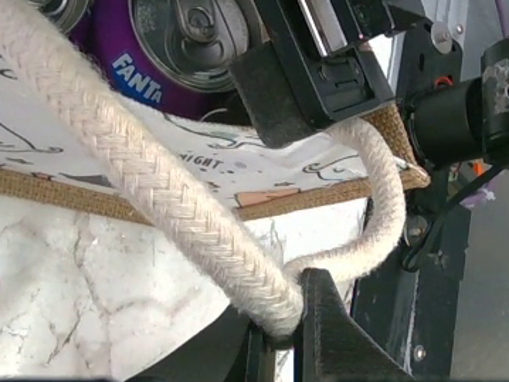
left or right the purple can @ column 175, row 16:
Left.
